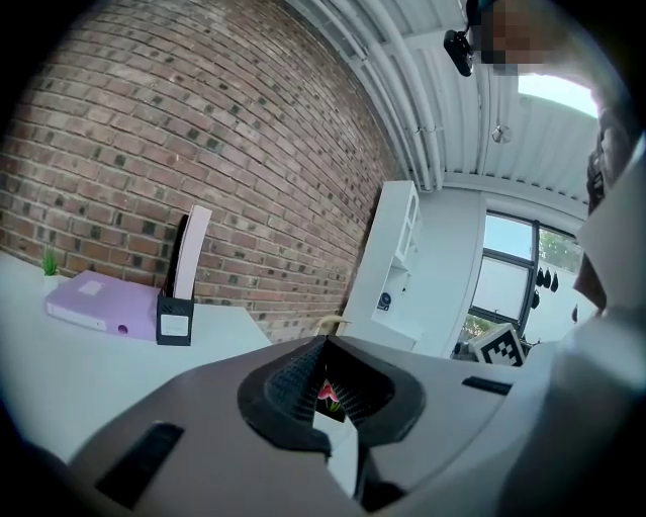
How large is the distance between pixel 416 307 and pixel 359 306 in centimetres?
113.7

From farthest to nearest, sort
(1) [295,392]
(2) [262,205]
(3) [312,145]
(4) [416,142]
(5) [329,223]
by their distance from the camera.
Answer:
(4) [416,142], (5) [329,223], (3) [312,145], (2) [262,205], (1) [295,392]

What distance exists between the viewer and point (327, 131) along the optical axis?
748 mm

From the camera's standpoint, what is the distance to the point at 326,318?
39.48 inches

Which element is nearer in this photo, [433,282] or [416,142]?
[416,142]

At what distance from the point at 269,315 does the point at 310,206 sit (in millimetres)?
634

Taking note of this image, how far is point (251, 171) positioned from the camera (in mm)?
541

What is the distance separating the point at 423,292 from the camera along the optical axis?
5.767ft

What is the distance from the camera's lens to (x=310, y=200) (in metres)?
0.801

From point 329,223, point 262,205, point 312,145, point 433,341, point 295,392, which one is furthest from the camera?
point 433,341

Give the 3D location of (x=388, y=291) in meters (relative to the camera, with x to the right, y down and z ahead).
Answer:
(0.771, 0.393, 1.683)

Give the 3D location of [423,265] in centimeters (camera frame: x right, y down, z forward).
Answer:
(134.8, 9.7, 183.4)

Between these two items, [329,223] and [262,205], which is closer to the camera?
[262,205]

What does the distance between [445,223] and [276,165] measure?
7.464ft

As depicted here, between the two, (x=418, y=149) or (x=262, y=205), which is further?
(x=418, y=149)

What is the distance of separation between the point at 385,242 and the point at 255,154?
103.4 cm

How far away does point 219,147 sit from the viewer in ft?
1.396

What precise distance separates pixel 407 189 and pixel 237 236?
128.2cm

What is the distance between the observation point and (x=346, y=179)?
3.178 feet

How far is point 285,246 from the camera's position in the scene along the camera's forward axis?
75.6 cm

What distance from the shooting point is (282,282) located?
794 mm

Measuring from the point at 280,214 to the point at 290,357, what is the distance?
69.4 cm

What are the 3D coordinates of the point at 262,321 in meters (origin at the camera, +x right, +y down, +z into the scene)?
(-0.322, 0.334, 0.746)
